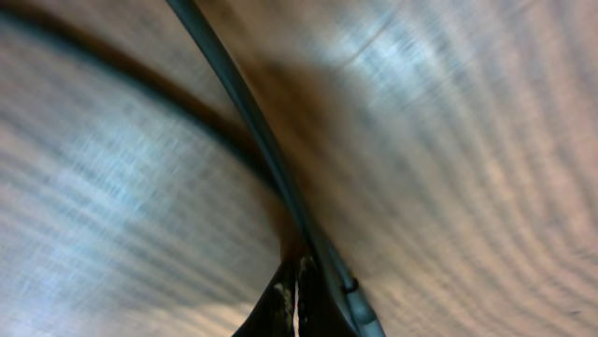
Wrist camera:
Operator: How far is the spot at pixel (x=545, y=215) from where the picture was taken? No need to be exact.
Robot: ~4 in
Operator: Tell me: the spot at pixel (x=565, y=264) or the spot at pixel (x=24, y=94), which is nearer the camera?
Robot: the spot at pixel (x=24, y=94)
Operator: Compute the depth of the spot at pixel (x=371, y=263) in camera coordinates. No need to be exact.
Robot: ~4 in
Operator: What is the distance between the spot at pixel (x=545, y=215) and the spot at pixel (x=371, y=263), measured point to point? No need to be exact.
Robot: ~2 in
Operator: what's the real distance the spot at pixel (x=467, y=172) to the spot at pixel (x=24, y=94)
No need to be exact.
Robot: ~4 in
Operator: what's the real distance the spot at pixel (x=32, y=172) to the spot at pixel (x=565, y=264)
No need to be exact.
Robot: ~6 in
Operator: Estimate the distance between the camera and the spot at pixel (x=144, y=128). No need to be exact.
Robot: ~3 in
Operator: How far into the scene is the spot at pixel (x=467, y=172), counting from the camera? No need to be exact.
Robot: ~3 in
